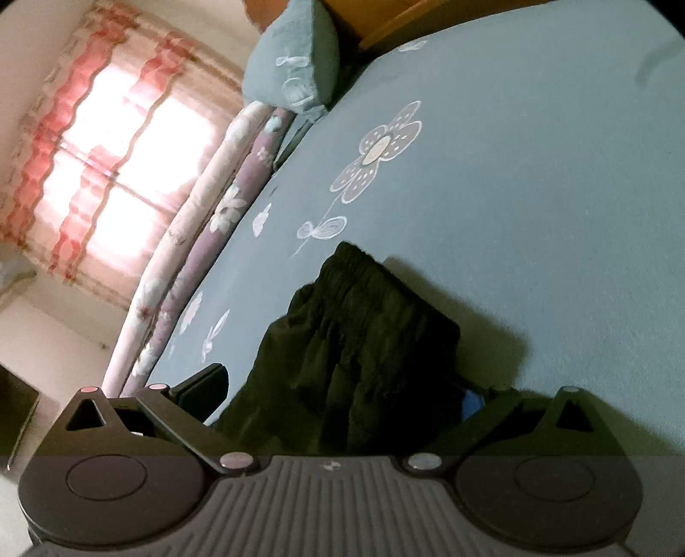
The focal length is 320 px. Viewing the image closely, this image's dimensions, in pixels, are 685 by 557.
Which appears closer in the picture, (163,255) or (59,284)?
(163,255)

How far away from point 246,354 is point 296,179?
37.1 cm

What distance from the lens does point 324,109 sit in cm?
70.2

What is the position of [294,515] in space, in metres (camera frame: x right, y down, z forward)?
(-0.007, 0.037, 0.045)

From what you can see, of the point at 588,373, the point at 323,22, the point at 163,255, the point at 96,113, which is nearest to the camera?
the point at 588,373

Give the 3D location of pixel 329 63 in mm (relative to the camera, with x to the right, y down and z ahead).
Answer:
(-10, -582, 641)

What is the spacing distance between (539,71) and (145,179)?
255.9 cm

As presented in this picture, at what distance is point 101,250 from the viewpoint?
7.078 ft

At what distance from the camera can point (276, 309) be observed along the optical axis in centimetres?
34.2

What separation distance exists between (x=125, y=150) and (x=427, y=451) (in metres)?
2.669

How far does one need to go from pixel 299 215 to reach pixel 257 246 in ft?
0.499

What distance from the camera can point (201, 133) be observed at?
1997mm

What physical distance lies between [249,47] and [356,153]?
227.0 centimetres

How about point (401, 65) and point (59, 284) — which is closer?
point (401, 65)

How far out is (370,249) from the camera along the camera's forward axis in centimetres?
24.3

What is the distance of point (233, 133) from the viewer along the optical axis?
0.865 meters

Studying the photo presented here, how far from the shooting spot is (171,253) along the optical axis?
96.5 cm

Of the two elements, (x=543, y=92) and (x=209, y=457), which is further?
(x=543, y=92)

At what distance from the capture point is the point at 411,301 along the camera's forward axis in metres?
0.119

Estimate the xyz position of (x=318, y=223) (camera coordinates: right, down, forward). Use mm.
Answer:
(-17, -87, 370)

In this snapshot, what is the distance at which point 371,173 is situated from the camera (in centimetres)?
31.4

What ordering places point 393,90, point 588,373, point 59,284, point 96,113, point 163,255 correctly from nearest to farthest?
point 588,373 < point 393,90 < point 163,255 < point 96,113 < point 59,284

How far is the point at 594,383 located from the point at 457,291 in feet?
0.284
